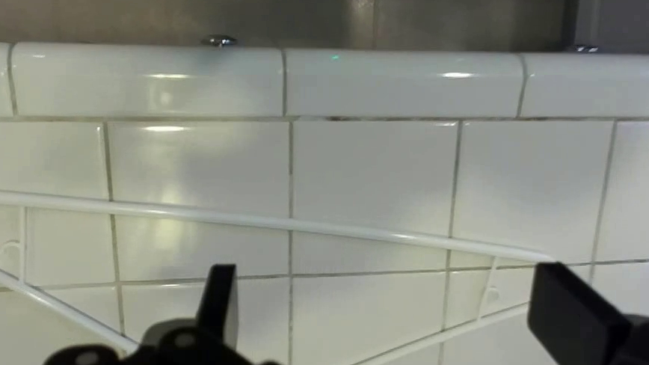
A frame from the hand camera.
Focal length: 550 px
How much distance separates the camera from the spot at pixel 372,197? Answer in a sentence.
The spot at pixel 372,197 has a depth from the camera of 0.362m.

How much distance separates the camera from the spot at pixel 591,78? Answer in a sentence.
The spot at pixel 591,78 has a depth from the camera of 0.375m.

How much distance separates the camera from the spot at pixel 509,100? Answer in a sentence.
The spot at pixel 509,100 has a depth from the camera of 0.366m.

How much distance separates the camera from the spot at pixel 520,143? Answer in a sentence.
The spot at pixel 520,143 has a depth from the camera of 0.375m.

